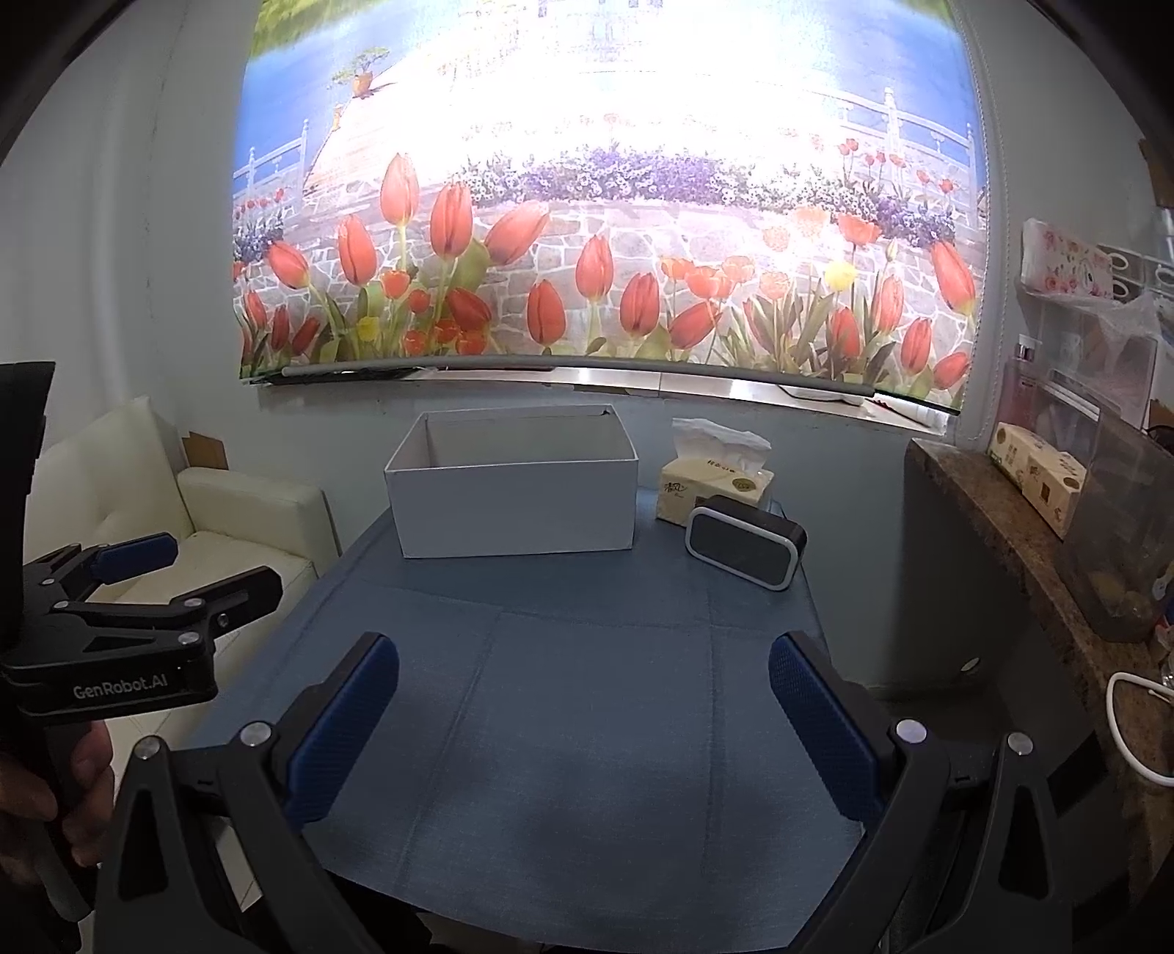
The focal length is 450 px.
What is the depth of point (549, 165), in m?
0.523
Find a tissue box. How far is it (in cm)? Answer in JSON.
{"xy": [690, 478], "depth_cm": 54.8}
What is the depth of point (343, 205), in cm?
58.1
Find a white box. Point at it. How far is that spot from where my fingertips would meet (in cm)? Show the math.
Where the fingertips would meet: at (583, 631), depth ≈ 12.9 cm
White box: at (495, 481), depth ≈ 48.0 cm
Forward = object depth - fingertip depth = 48.0 - 12.9 = 35.1 cm
Right of the fingertips ≈ -9.2 cm
Down from the fingertips ≈ -6.4 cm
Total distance = sqrt(forward^2 + right^2 + down^2) = sqrt(35.1^2 + (-9.2)^2 + (-6.4)^2) = 36.8 cm
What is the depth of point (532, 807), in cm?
26.6
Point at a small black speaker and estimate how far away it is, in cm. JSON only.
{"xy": [739, 538], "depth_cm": 47.8}
